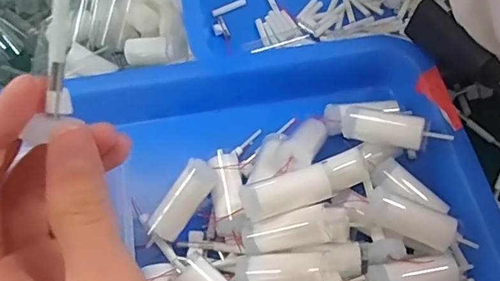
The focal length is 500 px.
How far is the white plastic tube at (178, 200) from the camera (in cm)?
29.3
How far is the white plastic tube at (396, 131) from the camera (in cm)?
31.1
